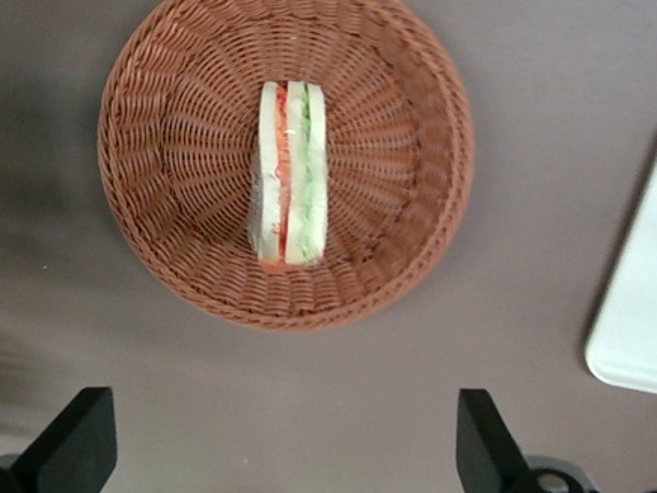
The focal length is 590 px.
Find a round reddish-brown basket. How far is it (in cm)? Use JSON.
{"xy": [149, 112], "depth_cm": 48.3}
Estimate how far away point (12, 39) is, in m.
0.492
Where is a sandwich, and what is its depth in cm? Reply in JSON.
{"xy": [288, 177], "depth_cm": 42.9}
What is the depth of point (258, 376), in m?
0.576
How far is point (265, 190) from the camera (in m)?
0.423
